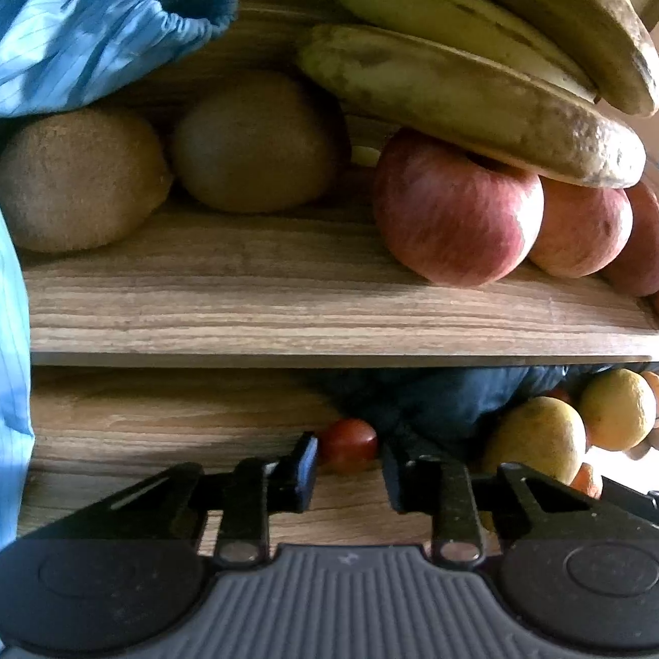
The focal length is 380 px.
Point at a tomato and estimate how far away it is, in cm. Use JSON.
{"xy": [349, 446], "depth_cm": 15.4}
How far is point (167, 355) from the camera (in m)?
0.105
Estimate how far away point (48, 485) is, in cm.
12.0
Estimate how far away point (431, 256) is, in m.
0.113
